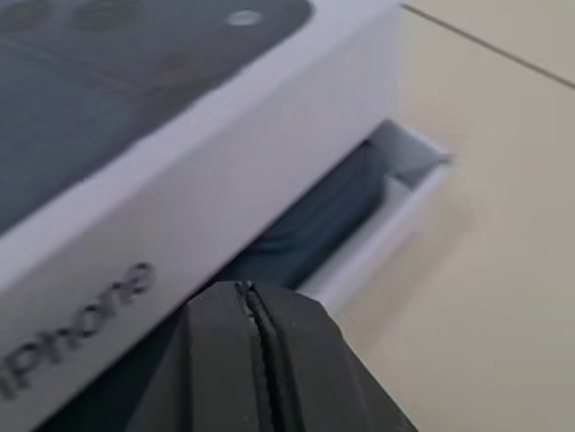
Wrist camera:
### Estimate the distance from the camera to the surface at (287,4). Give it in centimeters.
14 centimeters, roughly.

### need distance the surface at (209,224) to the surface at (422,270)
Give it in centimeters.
They're about 7 centimeters apart.

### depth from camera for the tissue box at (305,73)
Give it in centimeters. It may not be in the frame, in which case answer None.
None

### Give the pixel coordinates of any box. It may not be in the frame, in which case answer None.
(398,190)

